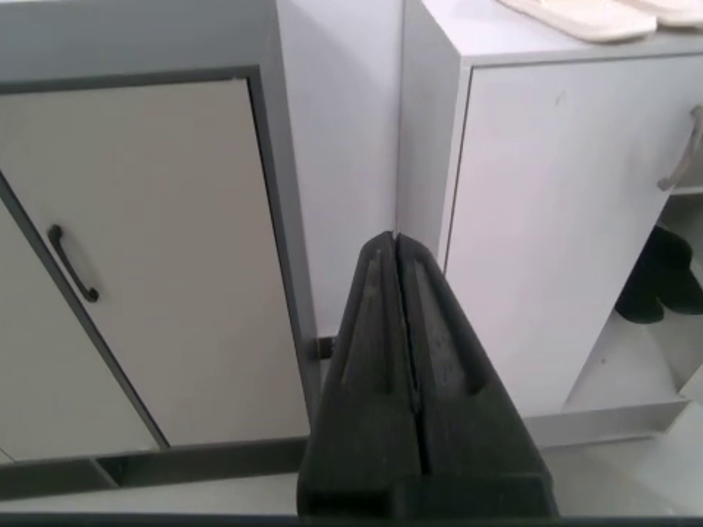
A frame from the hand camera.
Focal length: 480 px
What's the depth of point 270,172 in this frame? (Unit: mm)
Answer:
442mm.
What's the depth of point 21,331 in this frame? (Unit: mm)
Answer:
541mm.
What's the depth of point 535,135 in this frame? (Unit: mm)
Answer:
431mm.
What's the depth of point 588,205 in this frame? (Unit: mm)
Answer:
491mm.
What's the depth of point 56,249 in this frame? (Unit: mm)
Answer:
461mm.
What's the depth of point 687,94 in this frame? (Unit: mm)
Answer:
417mm.
